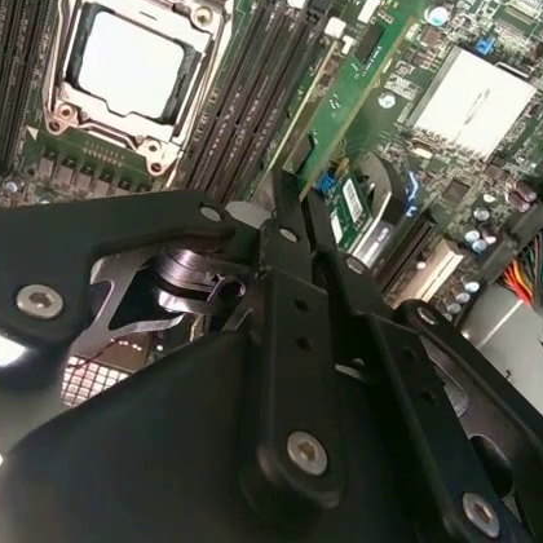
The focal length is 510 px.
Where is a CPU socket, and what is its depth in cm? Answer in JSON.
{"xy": [140, 44], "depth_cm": 23.6}
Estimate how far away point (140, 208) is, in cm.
10.7
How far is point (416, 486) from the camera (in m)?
0.07
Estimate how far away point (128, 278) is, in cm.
10.3
